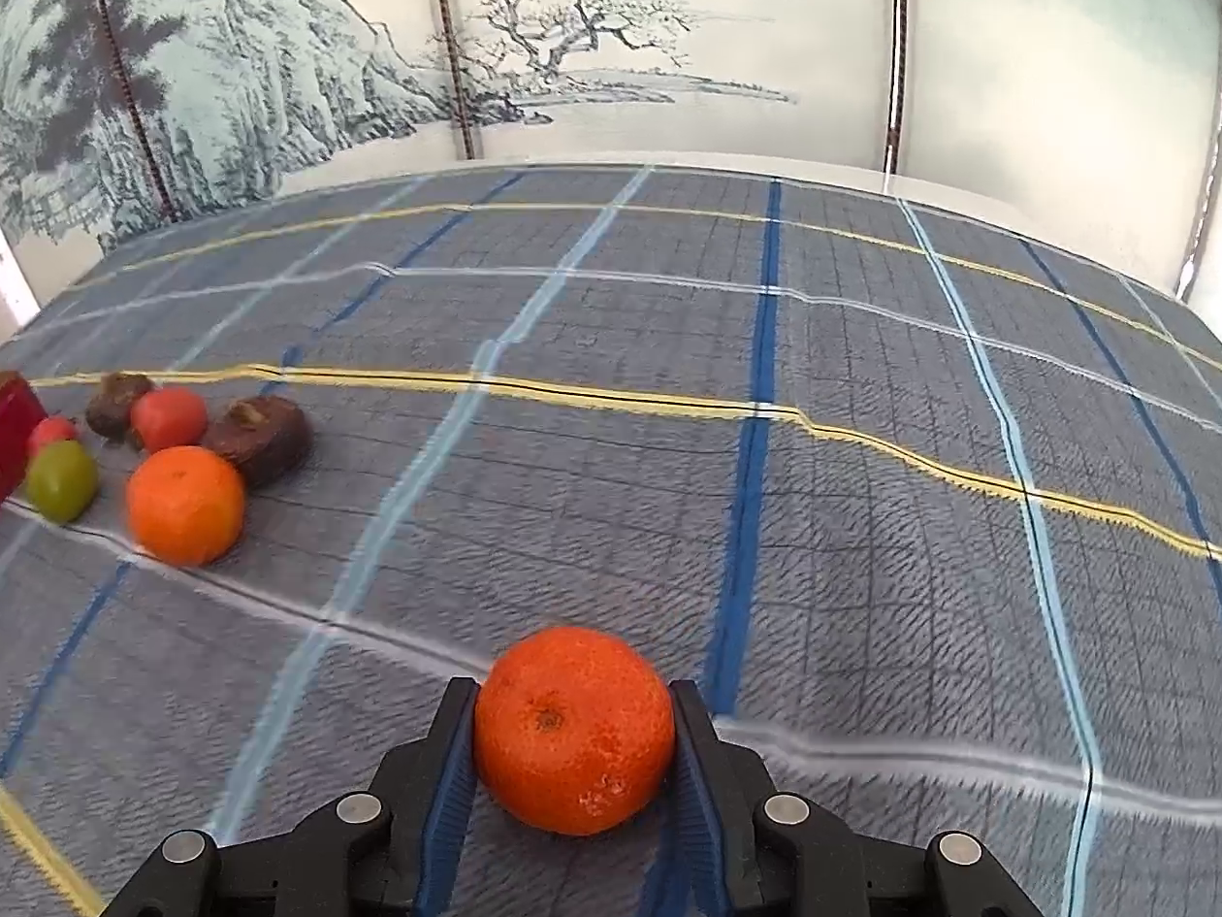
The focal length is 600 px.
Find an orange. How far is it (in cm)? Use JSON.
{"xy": [574, 720], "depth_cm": 9.9}
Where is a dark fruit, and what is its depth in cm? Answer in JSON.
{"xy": [262, 436], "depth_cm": 18.6}
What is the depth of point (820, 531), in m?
0.159
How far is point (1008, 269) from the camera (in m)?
0.282
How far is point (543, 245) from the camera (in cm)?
31.6
